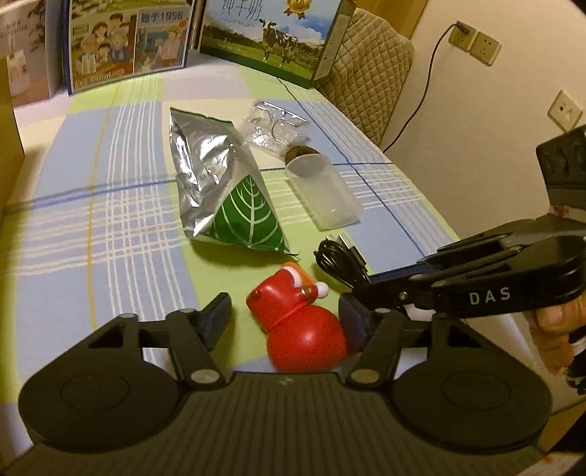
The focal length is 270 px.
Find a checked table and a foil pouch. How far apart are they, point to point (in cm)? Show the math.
Checked table: at (91, 219), depth ~ 18.8 cm
Foil pouch: at (219, 182), depth ~ 20.7 cm
Offset across the image ~ 11.6 cm
Depth offset = 20.7 - 18.8 = 1.9 cm
Total distance = sqrt(offset across the image**2 + depth offset**2) = sqrt(11.6**2 + 1.9**2) = 11.8 cm
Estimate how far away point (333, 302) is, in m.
0.20
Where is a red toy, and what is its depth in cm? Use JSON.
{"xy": [296, 322], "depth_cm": 14.0}
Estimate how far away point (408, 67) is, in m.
0.73
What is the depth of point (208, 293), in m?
0.18
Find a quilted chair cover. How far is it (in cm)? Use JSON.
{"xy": [370, 69], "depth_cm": 68.6}
